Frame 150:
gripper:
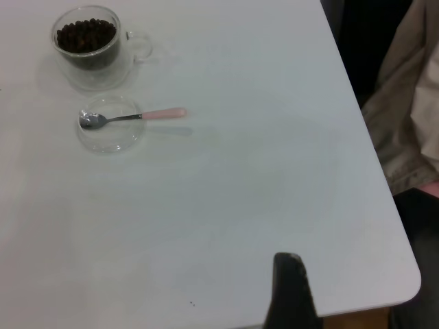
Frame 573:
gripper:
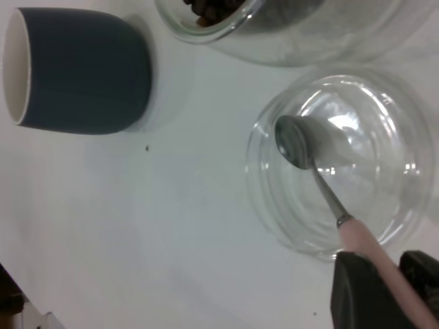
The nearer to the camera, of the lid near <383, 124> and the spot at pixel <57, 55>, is the lid near <383, 124>.
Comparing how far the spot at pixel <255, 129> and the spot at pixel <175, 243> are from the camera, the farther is the spot at pixel <175, 243>.
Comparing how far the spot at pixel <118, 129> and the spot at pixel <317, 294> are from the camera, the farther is the spot at pixel <118, 129>.
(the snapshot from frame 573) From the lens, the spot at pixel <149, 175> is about 334 millimetres away.
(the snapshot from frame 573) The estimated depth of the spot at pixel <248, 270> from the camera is 255 millimetres.
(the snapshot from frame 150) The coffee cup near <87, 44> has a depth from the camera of 540 millimetres.
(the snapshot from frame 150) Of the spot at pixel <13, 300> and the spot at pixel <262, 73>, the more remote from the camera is the spot at pixel <262, 73>.
